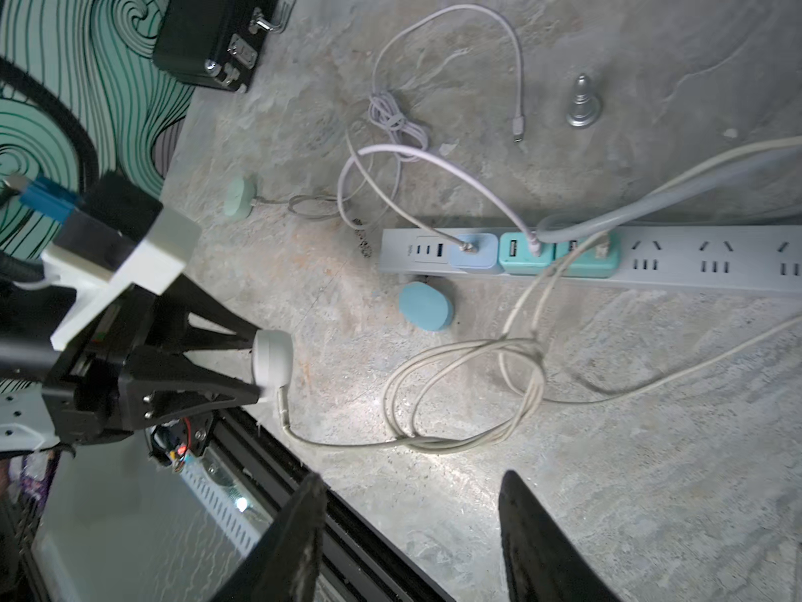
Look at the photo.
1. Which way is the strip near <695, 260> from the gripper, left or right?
right
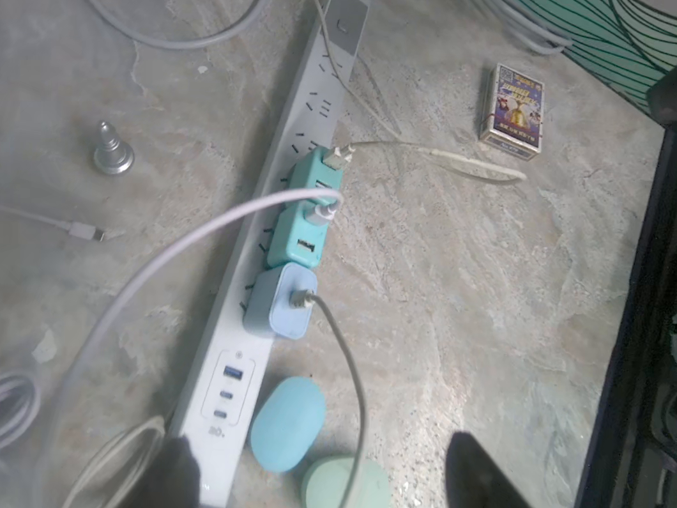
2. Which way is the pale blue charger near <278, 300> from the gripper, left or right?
left
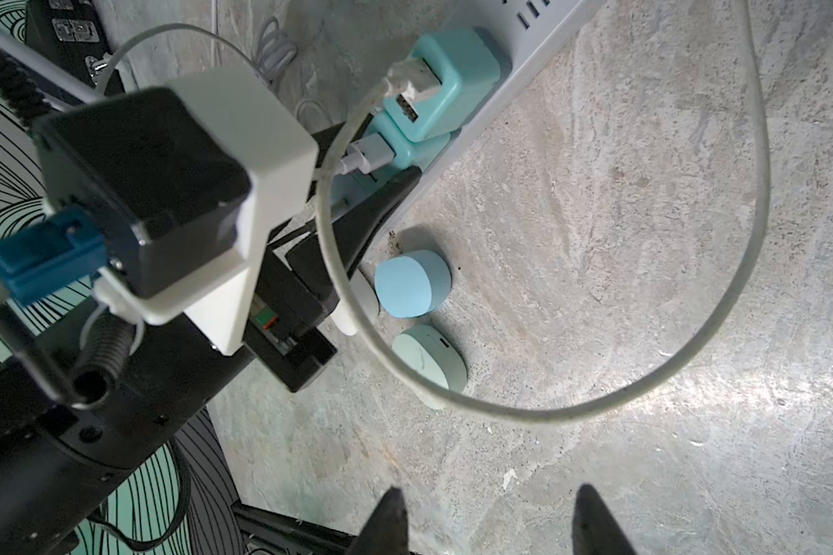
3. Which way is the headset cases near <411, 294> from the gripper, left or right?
left
